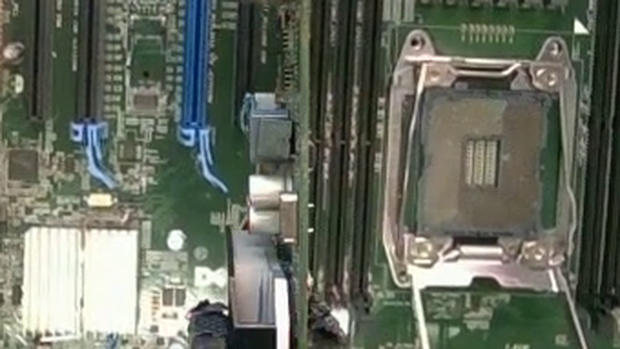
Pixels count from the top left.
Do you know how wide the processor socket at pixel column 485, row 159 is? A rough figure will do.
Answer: around 0.08m
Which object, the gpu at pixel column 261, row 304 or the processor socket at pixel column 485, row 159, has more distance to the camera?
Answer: the processor socket
